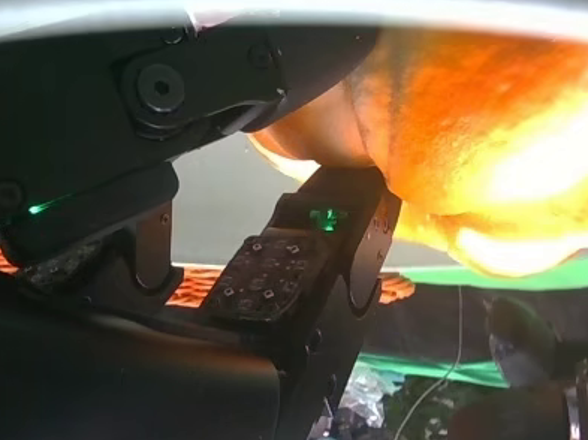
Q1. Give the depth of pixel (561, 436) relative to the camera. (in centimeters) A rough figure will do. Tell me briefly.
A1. Close to 17 centimeters.

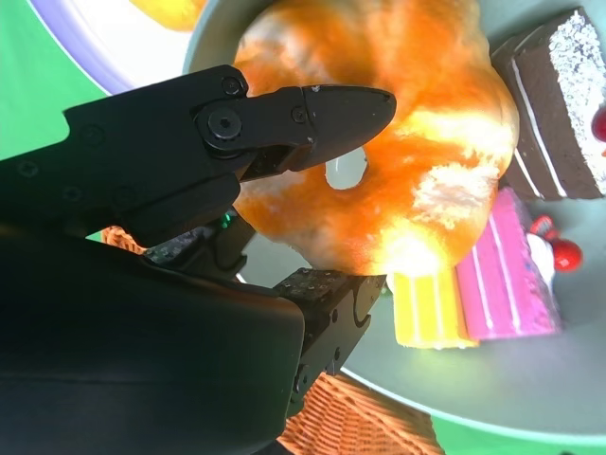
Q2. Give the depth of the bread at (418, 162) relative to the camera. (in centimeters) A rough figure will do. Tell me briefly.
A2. Close to 11 centimeters.

